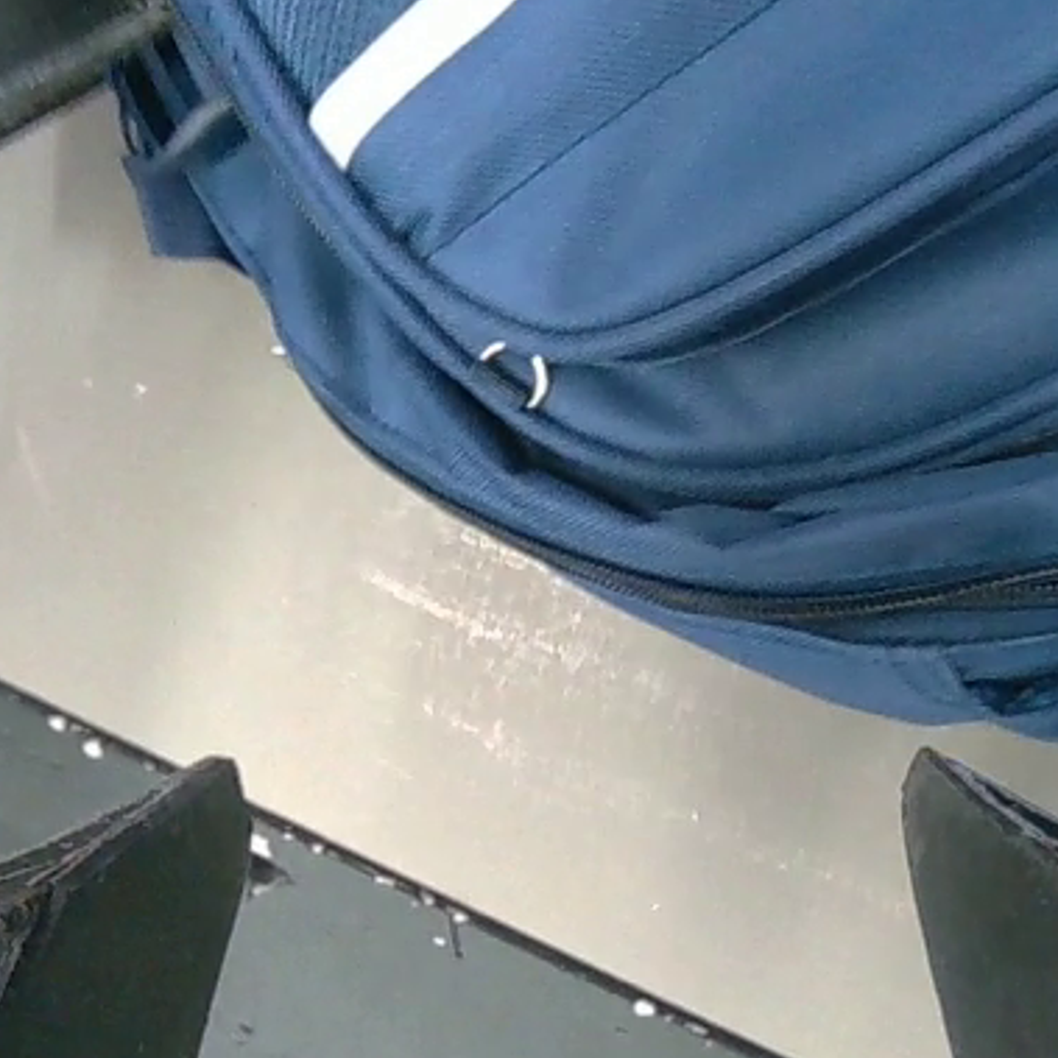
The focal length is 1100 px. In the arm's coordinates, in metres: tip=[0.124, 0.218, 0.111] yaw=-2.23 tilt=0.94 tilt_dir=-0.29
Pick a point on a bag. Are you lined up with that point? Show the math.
Bag: pixel (975, 333)
Going straight down, the gripper lands at: (789, 717)
Gap right in the picture ≈ 0.047 m
Gap up in the picture ≈ 0.062 m
Picture right, in the arm's axes = (cos(yaw), sin(yaw)) = (cos(-2.23), sin(-2.23)) = (-0.612, -0.790)
Picture up, in the arm's axes = (-sin(yaw), cos(yaw)) = (0.790, -0.612)
Move = gap right * picture right + gap up * picture up = 0.047 * (-0.612, -0.790) + 0.062 * (0.790, -0.612) = (0.020, -0.075) m
New position = tip + move = (0.124, 0.218) + (0.020, -0.075) = (0.144, 0.143) m
Length of the move = sqrt(0.020^2 + (-0.075)^2) = 0.078 m
Lined up (within 0.02 m)? 0.078 >= 0.02, so no
